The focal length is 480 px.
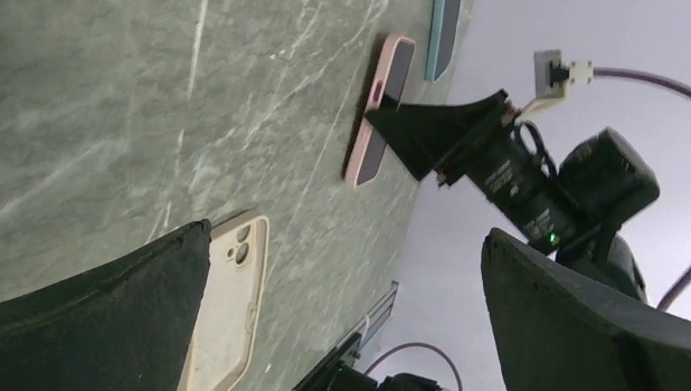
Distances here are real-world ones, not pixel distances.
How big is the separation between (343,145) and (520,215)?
171 millimetres

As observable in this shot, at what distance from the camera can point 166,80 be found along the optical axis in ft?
0.756

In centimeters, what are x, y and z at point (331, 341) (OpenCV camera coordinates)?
(-1.8, 19.0, 63.8)

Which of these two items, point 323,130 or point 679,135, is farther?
point 679,135

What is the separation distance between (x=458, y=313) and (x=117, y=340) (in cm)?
84.0

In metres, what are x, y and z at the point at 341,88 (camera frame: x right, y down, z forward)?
(-0.003, -0.091, 0.407)

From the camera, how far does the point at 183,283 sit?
130 mm

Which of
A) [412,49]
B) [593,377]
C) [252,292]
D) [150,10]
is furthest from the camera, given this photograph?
[412,49]

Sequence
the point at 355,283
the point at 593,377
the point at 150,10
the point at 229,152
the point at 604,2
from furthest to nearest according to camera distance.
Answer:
1. the point at 604,2
2. the point at 355,283
3. the point at 229,152
4. the point at 150,10
5. the point at 593,377

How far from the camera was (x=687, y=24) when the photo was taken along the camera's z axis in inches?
26.02

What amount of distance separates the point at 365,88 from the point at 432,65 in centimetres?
19.1

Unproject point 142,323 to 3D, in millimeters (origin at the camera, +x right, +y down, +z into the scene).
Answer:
(-44, 28, 107)

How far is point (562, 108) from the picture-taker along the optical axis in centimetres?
74.3

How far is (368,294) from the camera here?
29.16 inches

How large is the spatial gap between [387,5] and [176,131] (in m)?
0.266

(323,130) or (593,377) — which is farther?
(323,130)

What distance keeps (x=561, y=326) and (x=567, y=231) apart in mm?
343

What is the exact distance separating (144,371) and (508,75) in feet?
2.515

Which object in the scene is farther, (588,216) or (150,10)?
(588,216)

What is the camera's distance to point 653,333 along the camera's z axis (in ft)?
0.222

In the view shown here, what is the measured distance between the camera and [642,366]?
62 millimetres

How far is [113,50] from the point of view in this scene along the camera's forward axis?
19.9 cm

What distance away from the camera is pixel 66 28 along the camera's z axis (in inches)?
7.03
